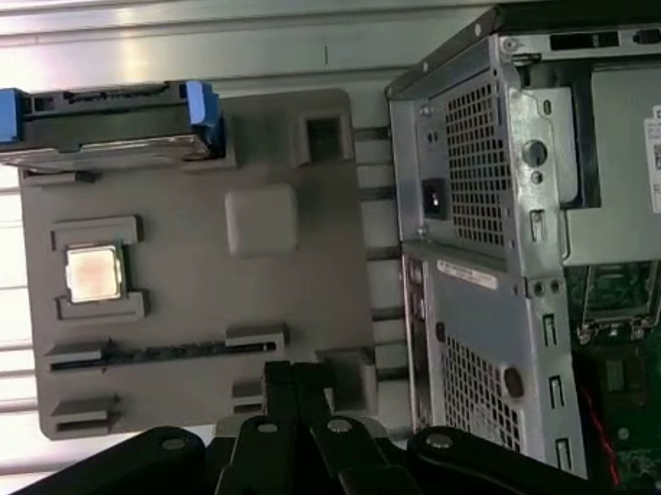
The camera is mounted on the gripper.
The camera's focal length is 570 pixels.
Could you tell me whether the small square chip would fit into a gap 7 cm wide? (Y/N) Y.
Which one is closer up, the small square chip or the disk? The disk.
